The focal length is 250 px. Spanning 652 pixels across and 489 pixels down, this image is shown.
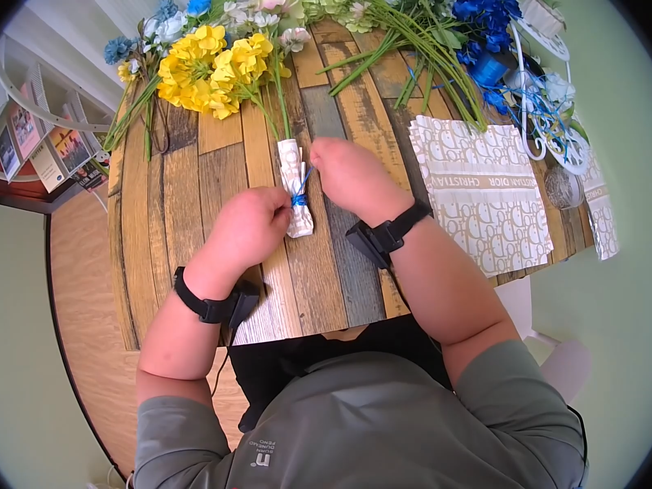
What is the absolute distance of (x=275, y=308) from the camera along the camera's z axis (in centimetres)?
35.8

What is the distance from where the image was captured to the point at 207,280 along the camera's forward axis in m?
0.27

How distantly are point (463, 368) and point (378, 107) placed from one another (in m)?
0.42

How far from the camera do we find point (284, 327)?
0.36 m

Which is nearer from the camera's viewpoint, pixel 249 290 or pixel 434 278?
pixel 434 278

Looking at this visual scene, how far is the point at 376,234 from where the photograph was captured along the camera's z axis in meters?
0.30

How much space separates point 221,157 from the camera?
1.253ft

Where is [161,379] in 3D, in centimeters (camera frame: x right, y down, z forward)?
(-22.6, 18.5, 25.5)

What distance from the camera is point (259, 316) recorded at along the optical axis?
358 millimetres

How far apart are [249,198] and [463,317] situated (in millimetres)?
294

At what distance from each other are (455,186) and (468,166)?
0.179 feet

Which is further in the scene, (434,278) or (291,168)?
(291,168)

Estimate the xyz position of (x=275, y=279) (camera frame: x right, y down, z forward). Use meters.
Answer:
(-0.074, 0.051, 0.365)

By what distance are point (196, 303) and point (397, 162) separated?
0.36 meters

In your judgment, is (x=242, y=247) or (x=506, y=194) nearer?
(x=242, y=247)

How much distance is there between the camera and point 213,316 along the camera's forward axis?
0.28m

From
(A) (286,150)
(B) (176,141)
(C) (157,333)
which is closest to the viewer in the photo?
(C) (157,333)

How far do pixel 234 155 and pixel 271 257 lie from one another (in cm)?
18.4

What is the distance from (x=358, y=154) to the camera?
298mm

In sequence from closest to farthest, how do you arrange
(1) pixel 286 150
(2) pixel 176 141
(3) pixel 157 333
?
(3) pixel 157 333, (1) pixel 286 150, (2) pixel 176 141

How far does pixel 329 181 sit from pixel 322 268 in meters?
0.13

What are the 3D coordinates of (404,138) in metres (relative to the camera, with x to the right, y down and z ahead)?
(0.132, -0.179, 0.383)

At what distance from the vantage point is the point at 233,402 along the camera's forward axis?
1013mm
